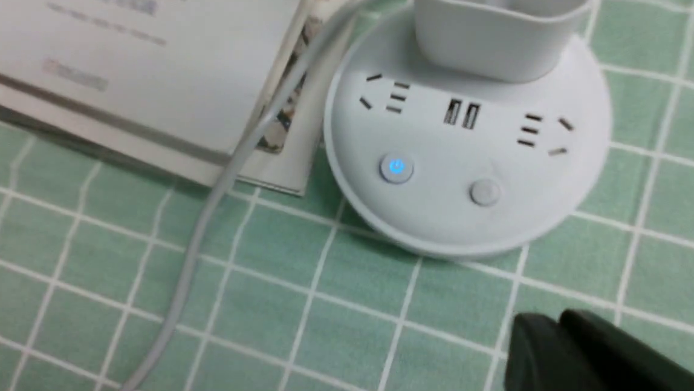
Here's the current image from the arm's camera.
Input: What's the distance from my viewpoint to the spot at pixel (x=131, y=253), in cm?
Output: 29.8 centimeters
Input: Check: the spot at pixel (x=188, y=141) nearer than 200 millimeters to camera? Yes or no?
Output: no
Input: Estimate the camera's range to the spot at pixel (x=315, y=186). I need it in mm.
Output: 291 millimeters
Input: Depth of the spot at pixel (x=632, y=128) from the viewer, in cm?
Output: 27.7 centimeters
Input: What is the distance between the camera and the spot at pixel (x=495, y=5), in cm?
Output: 22.4 centimeters
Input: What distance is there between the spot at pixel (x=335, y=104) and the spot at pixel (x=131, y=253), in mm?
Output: 138 millimeters
